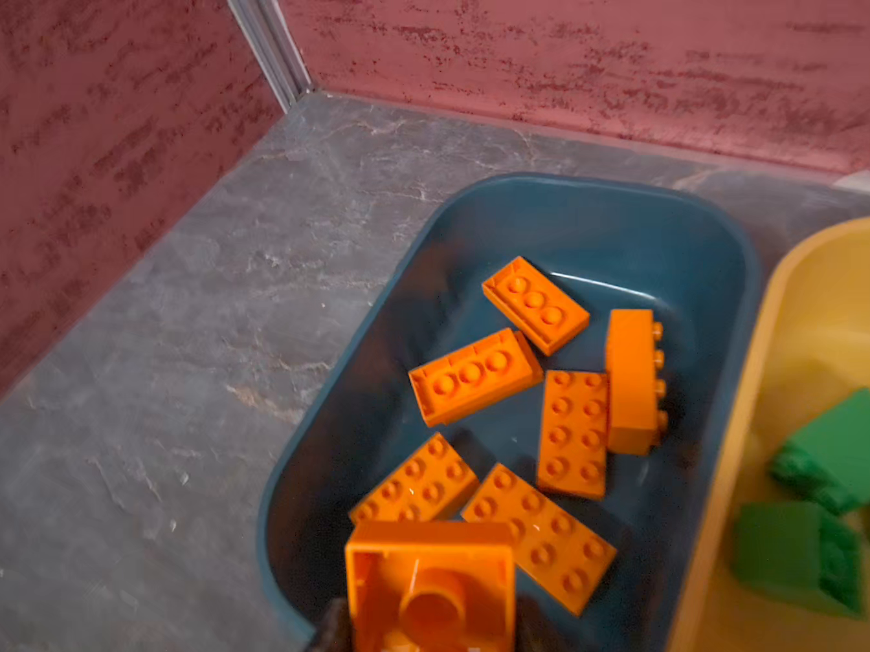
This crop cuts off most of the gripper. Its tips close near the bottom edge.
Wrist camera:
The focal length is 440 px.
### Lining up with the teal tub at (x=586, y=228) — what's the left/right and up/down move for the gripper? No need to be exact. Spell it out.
right by ten centimetres, up by five centimetres

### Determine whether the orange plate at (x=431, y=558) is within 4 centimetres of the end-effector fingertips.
yep

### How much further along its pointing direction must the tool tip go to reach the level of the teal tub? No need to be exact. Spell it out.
twenty centimetres

